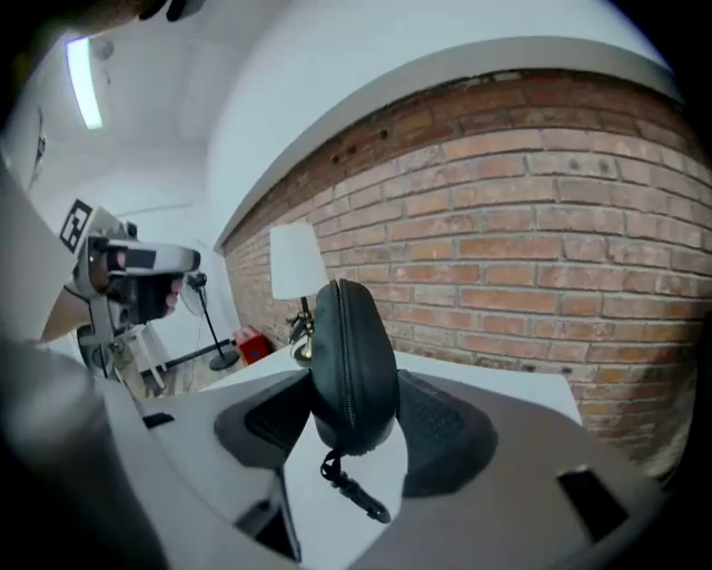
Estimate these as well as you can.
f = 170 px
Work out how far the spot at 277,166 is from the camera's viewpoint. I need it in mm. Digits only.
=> 540
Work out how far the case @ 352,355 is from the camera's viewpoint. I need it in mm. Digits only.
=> 97
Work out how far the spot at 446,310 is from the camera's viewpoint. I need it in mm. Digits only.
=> 398
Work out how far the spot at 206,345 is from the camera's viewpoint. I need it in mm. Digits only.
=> 1938
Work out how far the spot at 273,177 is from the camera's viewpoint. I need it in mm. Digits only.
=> 621
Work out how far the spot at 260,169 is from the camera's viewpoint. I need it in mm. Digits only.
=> 561
